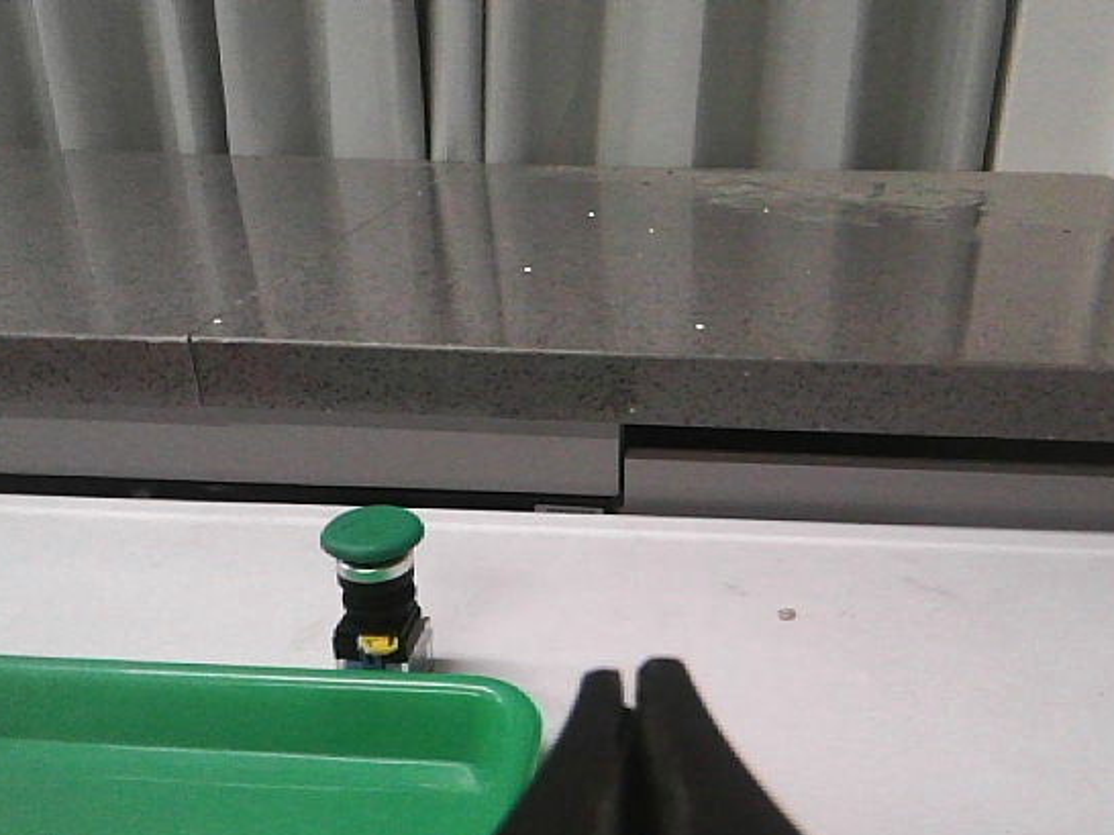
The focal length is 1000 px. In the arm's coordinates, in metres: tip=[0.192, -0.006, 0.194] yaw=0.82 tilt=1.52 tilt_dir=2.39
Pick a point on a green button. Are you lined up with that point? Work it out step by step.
Green button: at (370, 535)
Where the gripper would land if lowered vertically: below the image
Offset right in the image ≈ -0.100 m
Offset up in the image ≈ 0.245 m
Image right, in the arm's axes = (cos(yaw), sin(yaw)) = (cos(0.82), sin(0.82)) = (0.682, 0.731)
Image up, in the arm's axes = (-sin(yaw), cos(yaw)) = (-0.731, 0.682)
Move = offset right × image right + offset up × image up = -0.100 × (0.682, 0.731) + 0.245 × (-0.731, 0.682) = (-0.247, 0.094) m
New position = tip + move = (0.192, -0.006) + (-0.247, 0.094) = (-0.055, 0.088) m
Distance to move = √((-0.247)² + 0.094²) = 0.264 m
Lined up (within 0.02 m)? 0.264 ≥ 0.02, so no
